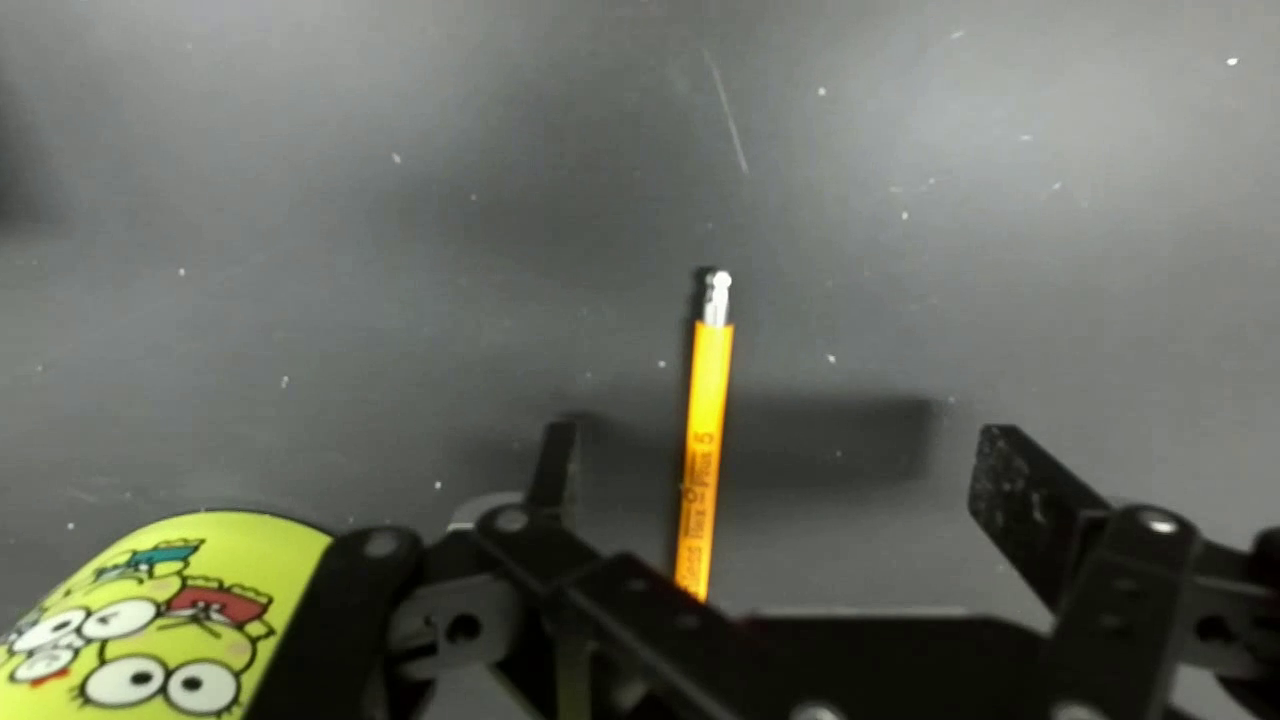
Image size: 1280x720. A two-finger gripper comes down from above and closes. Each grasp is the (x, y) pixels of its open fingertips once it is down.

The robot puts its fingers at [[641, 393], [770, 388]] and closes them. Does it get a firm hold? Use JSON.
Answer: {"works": true}

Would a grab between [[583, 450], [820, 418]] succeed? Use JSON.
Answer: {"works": true}

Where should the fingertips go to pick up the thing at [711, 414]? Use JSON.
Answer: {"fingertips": [[637, 430], [766, 432]]}

